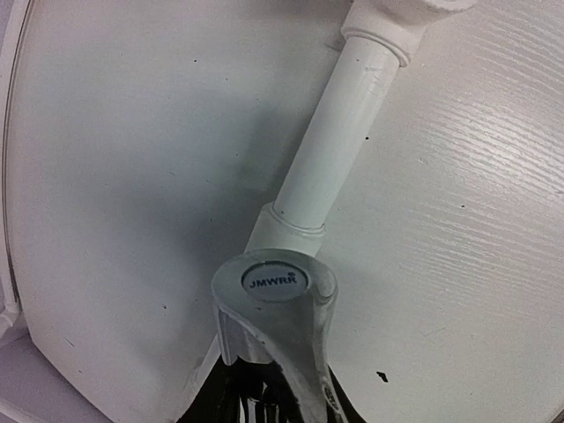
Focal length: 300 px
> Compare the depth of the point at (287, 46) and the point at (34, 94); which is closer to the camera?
The point at (287, 46).
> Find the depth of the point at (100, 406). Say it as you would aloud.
Thirty-six centimetres.
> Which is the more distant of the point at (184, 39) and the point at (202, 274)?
The point at (202, 274).
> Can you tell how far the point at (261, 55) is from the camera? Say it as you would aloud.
Fifteen centimetres.
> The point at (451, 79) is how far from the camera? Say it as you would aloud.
Twelve centimetres.
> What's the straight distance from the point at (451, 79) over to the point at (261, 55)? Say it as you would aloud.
Ten centimetres.
